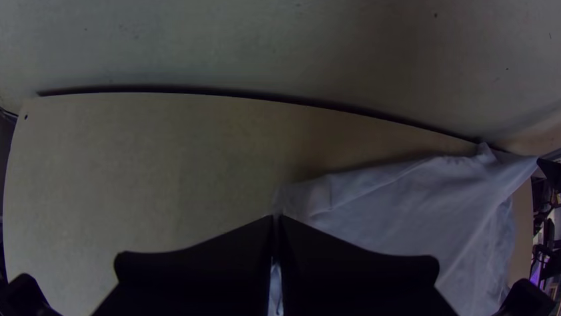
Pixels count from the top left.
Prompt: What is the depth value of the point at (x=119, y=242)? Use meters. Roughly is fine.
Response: 0.16 m.

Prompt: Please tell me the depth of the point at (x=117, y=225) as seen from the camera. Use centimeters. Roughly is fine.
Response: 16 cm.

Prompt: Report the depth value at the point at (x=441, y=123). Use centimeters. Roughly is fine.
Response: 29 cm.

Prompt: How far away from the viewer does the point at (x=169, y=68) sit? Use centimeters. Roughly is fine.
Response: 20 cm.

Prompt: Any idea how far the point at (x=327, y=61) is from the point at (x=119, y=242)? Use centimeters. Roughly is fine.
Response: 25 cm.

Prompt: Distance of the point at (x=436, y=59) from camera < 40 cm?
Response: Yes.

